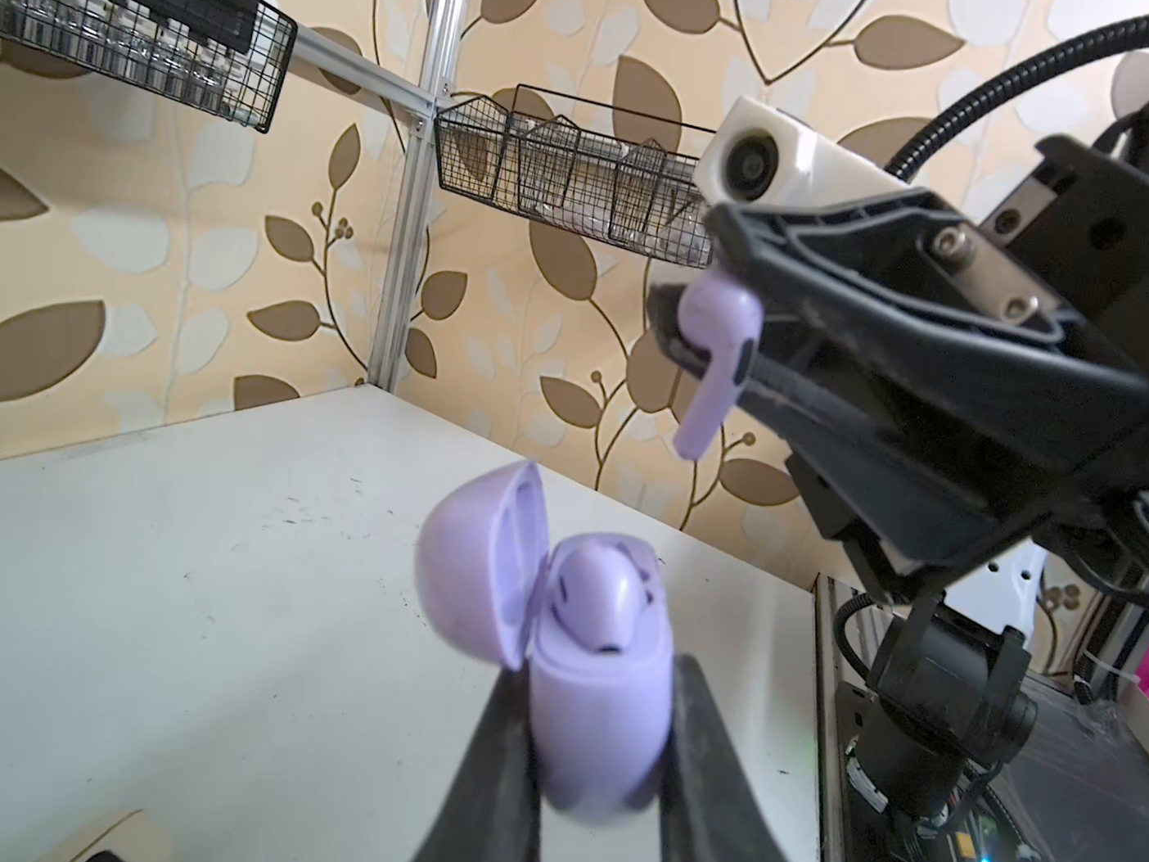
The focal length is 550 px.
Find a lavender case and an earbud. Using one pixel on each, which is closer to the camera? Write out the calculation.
Lavender case: at (599, 742), depth ≈ 6.9 cm
Earbud: at (721, 318), depth ≈ 8.9 cm
Comparison: 6.9 < 8.9
Closer to the camera: lavender case
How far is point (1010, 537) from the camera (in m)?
0.121
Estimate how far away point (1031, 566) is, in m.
0.356
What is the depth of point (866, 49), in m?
0.631
